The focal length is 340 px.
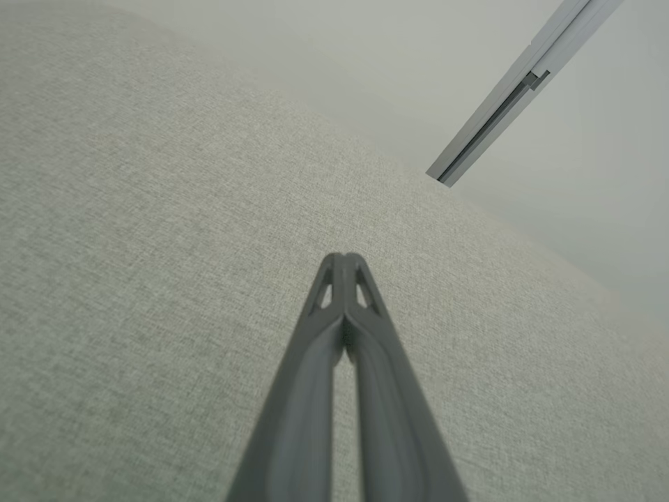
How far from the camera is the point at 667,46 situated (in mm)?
461

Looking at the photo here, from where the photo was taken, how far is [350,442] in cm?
15.4

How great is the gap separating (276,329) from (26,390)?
95mm

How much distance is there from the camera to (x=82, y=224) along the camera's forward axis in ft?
0.54

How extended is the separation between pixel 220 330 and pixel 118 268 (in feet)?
0.18

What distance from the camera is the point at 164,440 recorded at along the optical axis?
0.13 meters

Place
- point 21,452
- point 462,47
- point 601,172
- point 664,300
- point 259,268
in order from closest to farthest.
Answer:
1. point 21,452
2. point 259,268
3. point 462,47
4. point 601,172
5. point 664,300

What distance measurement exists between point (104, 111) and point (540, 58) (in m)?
0.61

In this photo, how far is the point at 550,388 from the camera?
0.23 m

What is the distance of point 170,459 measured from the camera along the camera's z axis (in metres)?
0.13

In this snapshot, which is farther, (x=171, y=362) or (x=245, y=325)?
(x=245, y=325)

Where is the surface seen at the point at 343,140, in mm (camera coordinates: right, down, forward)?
(9, -112, 340)

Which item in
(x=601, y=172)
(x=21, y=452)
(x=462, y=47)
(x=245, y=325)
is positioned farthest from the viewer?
(x=601, y=172)

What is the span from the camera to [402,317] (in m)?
0.21

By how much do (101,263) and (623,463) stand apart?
33.3 cm

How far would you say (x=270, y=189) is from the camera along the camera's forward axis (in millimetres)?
237

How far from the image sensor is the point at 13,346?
12.6 centimetres

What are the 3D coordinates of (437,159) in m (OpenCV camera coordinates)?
(0.203, -0.181, 0.659)

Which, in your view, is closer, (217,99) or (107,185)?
(107,185)

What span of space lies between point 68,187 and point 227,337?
11.2 centimetres

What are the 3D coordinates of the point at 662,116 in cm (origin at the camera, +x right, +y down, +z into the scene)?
(55.0, -22.5, 51.8)

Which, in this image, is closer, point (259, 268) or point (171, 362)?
point (171, 362)

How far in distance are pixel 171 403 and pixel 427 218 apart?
0.788ft
